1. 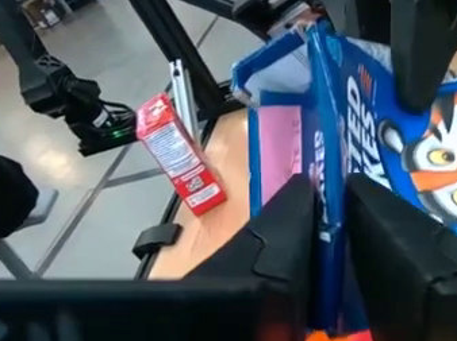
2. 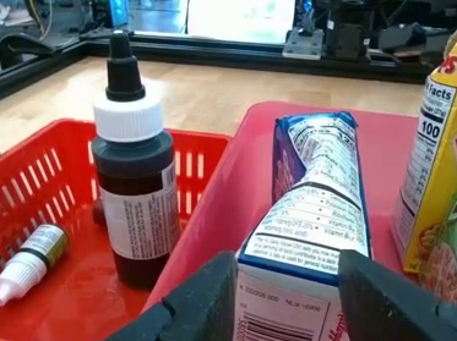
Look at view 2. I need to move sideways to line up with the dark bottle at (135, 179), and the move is 5.6 centimeters left.
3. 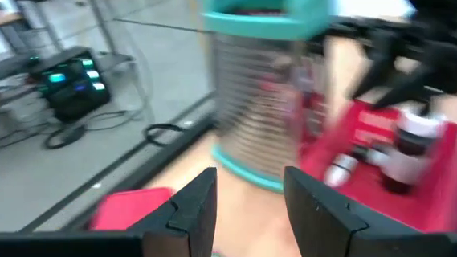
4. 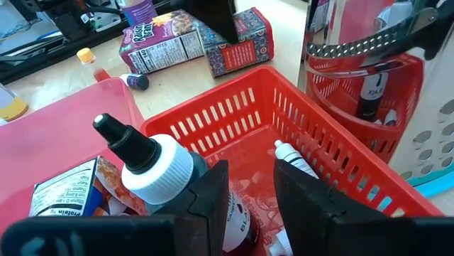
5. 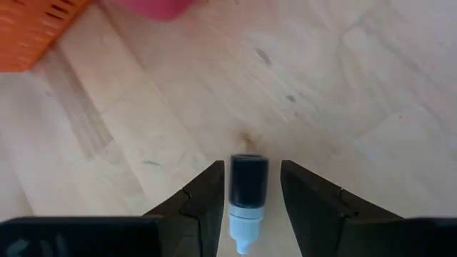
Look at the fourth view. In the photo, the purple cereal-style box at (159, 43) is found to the left of the gripper.
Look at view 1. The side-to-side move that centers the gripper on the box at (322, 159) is 0.2 centimeters left.
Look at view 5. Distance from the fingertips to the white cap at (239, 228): 2.9 centimeters.
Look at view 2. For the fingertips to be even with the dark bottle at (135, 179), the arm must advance 5.6 centimeters.
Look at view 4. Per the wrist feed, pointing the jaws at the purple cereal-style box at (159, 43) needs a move up.
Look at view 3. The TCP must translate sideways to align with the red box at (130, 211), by 9.1 centimeters left.
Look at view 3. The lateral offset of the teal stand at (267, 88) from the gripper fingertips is 3.0 centimeters right.
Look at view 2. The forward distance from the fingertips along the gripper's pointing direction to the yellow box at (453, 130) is 7.6 centimeters.
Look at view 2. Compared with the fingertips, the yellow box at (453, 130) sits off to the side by 7.9 centimeters right.
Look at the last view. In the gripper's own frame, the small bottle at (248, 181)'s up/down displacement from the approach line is 0.4 centimeters down.
